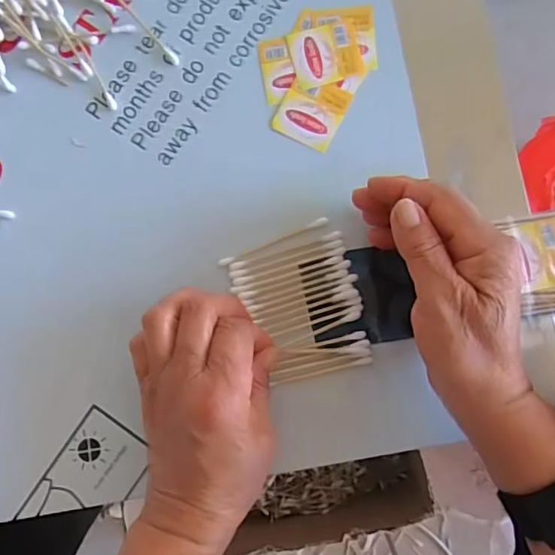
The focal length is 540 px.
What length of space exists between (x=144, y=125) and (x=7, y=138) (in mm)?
89

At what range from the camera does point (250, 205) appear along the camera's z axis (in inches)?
13.49

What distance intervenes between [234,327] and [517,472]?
0.154 m

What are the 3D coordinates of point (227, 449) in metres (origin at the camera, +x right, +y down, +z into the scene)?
(-0.025, 0.085, 0.264)

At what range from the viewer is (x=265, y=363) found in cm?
31.1

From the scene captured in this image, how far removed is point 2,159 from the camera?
1.142 ft

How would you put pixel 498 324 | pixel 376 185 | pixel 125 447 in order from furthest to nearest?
pixel 125 447 → pixel 376 185 → pixel 498 324

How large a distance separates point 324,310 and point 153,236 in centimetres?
11.9

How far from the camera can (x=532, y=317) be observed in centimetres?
32.2

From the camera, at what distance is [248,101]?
13.66 inches

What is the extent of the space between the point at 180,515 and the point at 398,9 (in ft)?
1.087

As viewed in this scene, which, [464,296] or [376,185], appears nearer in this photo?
[464,296]

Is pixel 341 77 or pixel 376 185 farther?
pixel 341 77

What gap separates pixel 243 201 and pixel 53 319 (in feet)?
0.468

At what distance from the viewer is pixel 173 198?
34.5 cm

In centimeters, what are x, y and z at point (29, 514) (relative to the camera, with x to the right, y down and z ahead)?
(-15.1, 14.4, 32.6)

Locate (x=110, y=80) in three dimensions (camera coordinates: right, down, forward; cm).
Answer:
(-10.9, -12.9, 35.1)

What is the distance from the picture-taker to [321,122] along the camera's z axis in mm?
344

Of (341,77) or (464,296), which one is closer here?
(464,296)

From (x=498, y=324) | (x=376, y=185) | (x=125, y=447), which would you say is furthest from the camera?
(x=125, y=447)

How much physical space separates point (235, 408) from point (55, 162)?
202 mm

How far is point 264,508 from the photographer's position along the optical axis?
708 mm

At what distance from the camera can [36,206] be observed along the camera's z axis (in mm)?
346
